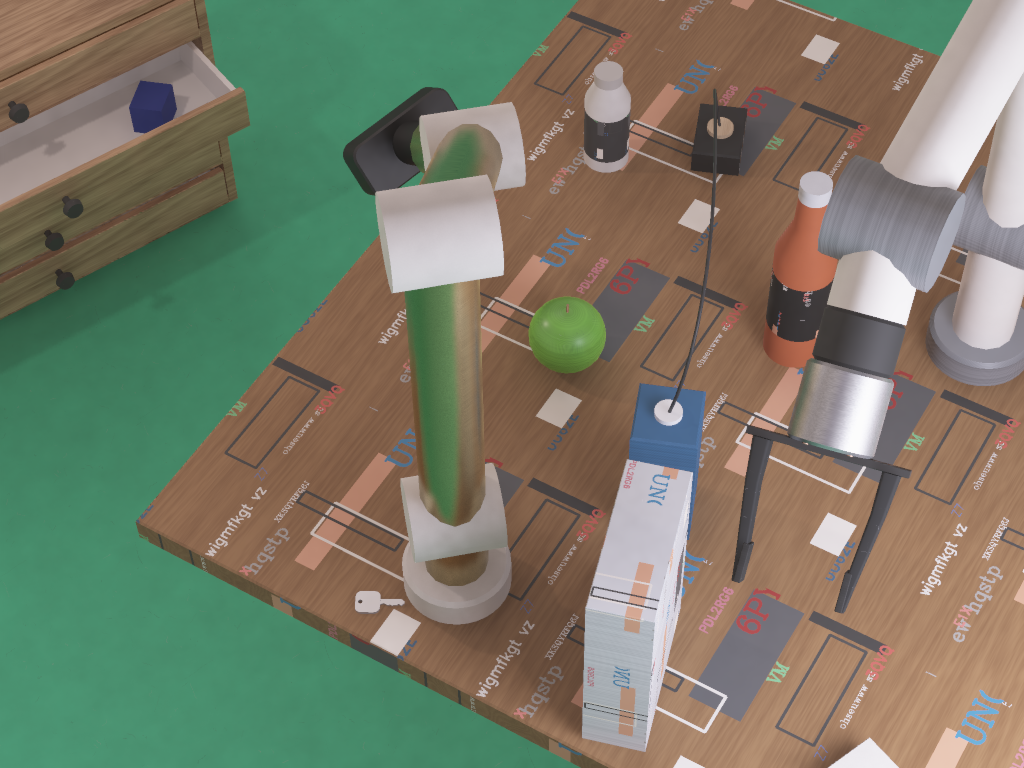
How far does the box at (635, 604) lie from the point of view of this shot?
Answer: approx. 1.6 m
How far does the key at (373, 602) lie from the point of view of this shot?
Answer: approx. 1.9 m
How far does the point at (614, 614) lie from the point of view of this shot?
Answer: approx. 1.6 m
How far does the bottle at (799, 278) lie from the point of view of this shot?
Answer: approx. 2.0 m
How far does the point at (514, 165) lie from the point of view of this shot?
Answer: approx. 1.8 m
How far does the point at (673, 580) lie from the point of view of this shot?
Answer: approx. 1.7 m
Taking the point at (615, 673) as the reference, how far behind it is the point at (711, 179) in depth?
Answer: approx. 0.5 m
